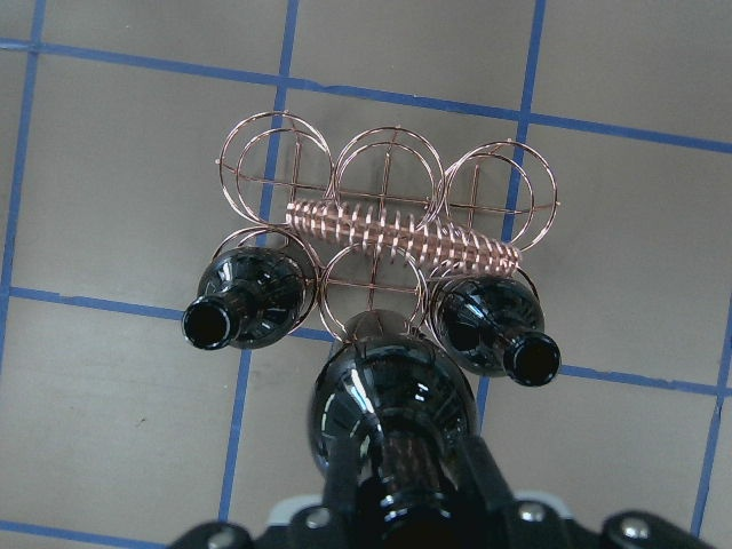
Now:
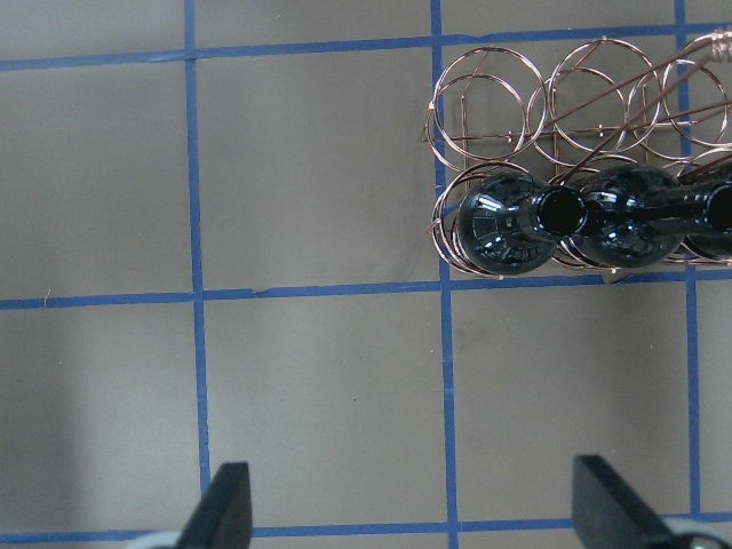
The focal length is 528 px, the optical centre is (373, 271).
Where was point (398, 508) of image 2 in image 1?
[168, 530]
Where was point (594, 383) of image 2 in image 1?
hidden
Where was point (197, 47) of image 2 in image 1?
[42, 41]
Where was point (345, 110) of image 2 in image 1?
[180, 133]
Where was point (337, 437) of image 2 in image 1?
[120, 452]
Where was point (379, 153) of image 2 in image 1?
[206, 183]
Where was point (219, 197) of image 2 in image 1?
[40, 196]
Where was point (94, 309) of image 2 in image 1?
out of view
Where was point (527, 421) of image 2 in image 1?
[306, 469]
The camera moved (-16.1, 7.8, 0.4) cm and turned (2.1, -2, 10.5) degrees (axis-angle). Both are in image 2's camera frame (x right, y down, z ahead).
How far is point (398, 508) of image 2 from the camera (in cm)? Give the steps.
Same point in image 1: (168, 530)
Lens distortion: small
Without the rotation = (168, 530) rotated by (-2.1, 2, -10.5) degrees = (238, 583)
Parallax in x = 238 − 398 = -160 px
Pixels from centre = 238 − 373 = -135 px
Depth = (focal length × move right − pixels from centre × move ahead) / parallax = (528 × (-16.1) − (-135) × 0.4) / (-160) = (-8500.8 − (-54)) / (-160) = -8446.8 / (-160) = 52.8 cm
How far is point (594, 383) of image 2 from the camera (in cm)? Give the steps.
Same point in image 1: hidden, so can't triangulate
Depth by eye ≈ 51.7 cm
